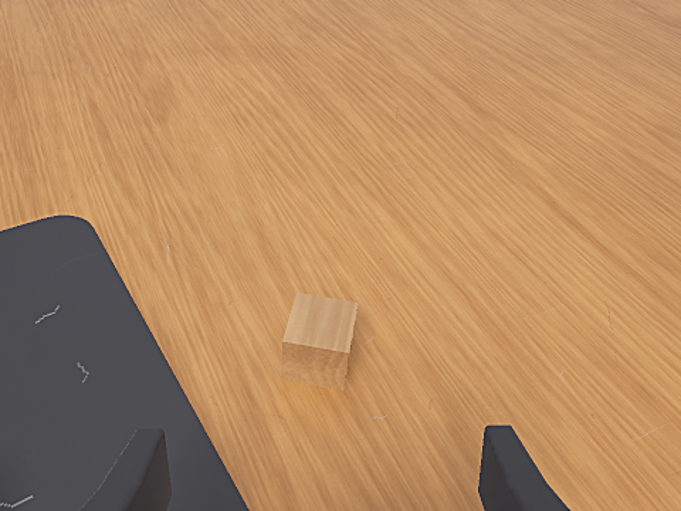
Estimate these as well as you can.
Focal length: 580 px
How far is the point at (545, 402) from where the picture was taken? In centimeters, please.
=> ~22.1cm
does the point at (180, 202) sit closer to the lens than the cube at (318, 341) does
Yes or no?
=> No
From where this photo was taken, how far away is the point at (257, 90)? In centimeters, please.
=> ~37.2cm
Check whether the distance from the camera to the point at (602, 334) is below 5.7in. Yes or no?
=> No
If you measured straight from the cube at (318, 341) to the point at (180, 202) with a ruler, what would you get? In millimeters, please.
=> ~123mm
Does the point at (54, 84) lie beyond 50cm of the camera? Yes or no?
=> No
